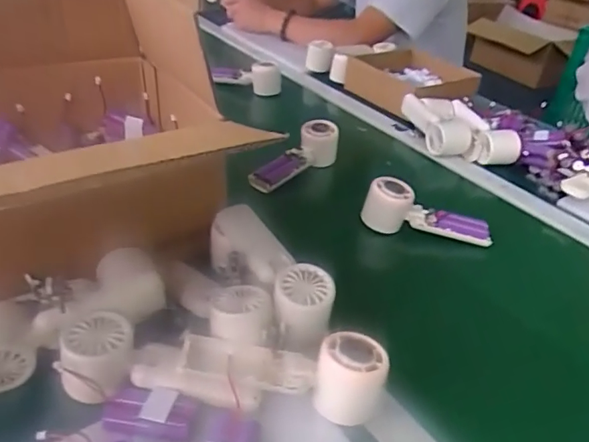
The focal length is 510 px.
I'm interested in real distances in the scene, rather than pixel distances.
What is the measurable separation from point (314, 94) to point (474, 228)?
56.7cm

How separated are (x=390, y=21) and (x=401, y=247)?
0.739 meters

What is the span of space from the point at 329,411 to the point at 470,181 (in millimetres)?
517

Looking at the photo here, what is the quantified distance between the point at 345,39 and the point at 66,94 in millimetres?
823

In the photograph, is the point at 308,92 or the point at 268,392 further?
the point at 308,92

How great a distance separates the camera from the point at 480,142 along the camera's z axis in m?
0.818

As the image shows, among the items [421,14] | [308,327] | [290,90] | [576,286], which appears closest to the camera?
[308,327]

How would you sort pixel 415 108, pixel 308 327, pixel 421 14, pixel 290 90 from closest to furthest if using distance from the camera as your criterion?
pixel 308 327, pixel 415 108, pixel 290 90, pixel 421 14

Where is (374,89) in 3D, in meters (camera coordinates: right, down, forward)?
(0.171, -0.280, 1.077)

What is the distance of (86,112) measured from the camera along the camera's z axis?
2.011ft

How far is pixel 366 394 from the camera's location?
0.396 metres

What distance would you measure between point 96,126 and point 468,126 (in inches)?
22.68

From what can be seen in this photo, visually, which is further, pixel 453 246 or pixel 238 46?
pixel 238 46

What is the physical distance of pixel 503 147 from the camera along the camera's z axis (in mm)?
815

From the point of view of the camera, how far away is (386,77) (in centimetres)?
105.6

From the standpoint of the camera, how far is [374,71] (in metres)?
1.056

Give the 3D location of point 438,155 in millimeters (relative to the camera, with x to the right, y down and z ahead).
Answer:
(238, -108, 833)

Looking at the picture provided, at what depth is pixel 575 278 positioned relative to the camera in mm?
727

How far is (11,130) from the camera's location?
56.4cm

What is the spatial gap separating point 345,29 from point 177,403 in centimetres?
106.1

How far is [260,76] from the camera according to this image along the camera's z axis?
3.236 feet

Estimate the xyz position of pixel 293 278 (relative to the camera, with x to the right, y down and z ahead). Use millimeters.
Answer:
(-1, 52, 461)
